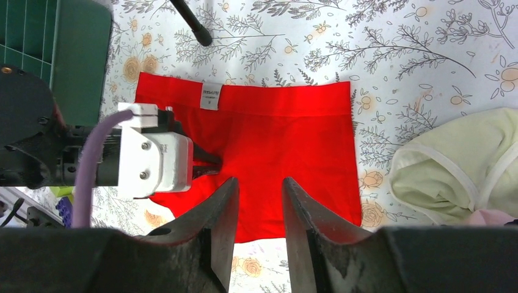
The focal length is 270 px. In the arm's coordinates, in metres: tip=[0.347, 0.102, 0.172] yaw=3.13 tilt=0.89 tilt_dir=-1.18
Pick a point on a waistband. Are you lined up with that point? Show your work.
Waistband: at (315, 100)
Going straight down, the gripper lands at: (325, 155)
Offset right in the image ≈ -0.012 m
Offset up in the image ≈ 0.063 m
Image right, in the arm's axes = (cos(yaw), sin(yaw)) = (cos(3.13), sin(3.13)) = (-1.000, 0.012)
Image up, in the arm's axes = (-sin(yaw), cos(yaw)) = (-0.012, -1.000)
Move = offset right * image right + offset up * image up = -0.012 * (-1.000, 0.012) + 0.063 * (-0.012, -1.000) = (0.011, -0.063) m
Goal = tip + move = (0.347, 0.102) + (0.011, -0.063) = (0.358, 0.039) m
Length of the move = sqrt(0.011^2 + (-0.063)^2) = 0.064 m
Lined up (within 0.02 m)? 0.064 >= 0.02, so no
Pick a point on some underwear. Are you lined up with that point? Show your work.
Underwear: at (277, 133)
Going straight down, the gripper lands at: (325, 155)
Offset right in the image ≈ -0.058 m
Offset up in the image ≈ 0.024 m
Image right, in the arm's axes = (cos(yaw), sin(yaw)) = (cos(3.13), sin(3.13)) = (-1.000, 0.012)
Image up, in the arm's axes = (-sin(yaw), cos(yaw)) = (-0.012, -1.000)
Move = offset right * image right + offset up * image up = -0.058 * (-1.000, 0.012) + 0.024 * (-0.012, -1.000) = (0.058, -0.025) m
Goal = tip + move = (0.347, 0.102) + (0.058, -0.025) = (0.405, 0.077) m
Length of the move = sqrt(0.058^2 + (-0.025)^2) = 0.063 m
Lined up (within 0.02 m)? 0.063 >= 0.02, so no
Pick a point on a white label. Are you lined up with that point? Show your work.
White label: at (211, 88)
Going straight down, the gripper lands at: (325, 155)
Offset right in the image ≈ -0.154 m
Offset up in the image ≈ 0.085 m
Image right, in the arm's axes = (cos(yaw), sin(yaw)) = (cos(3.13), sin(3.13)) = (-1.000, 0.012)
Image up, in the arm's axes = (-sin(yaw), cos(yaw)) = (-0.012, -1.000)
Move = offset right * image right + offset up * image up = -0.154 * (-1.000, 0.012) + 0.085 * (-0.012, -1.000) = (0.153, -0.087) m
Goal = tip + move = (0.347, 0.102) + (0.153, -0.087) = (0.500, 0.015) m
Length of the move = sqrt(0.153^2 + (-0.087)^2) = 0.176 m
Lined up (within 0.02 m)? 0.176 >= 0.02, so no
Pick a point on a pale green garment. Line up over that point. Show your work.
Pale green garment: at (454, 174)
Going straight down, the gripper lands at: (325, 155)
Offset right in the image ≈ 0.117 m
Offset up in the image ≈ -0.010 m
Image right, in the arm's axes = (cos(yaw), sin(yaw)) = (cos(3.13), sin(3.13)) = (-1.000, 0.012)
Image up, in the arm's axes = (-sin(yaw), cos(yaw)) = (-0.012, -1.000)
Move = offset right * image right + offset up * image up = 0.117 * (-1.000, 0.012) + (-0.010) * (-0.012, -1.000) = (-0.117, 0.011) m
Goal = tip + move = (0.347, 0.102) + (-0.117, 0.011) = (0.230, 0.113) m
Length of the move = sqrt((-0.117)^2 + 0.011^2) = 0.118 m
Lined up already (within 0.02 m)? 0.118 >= 0.02, so no
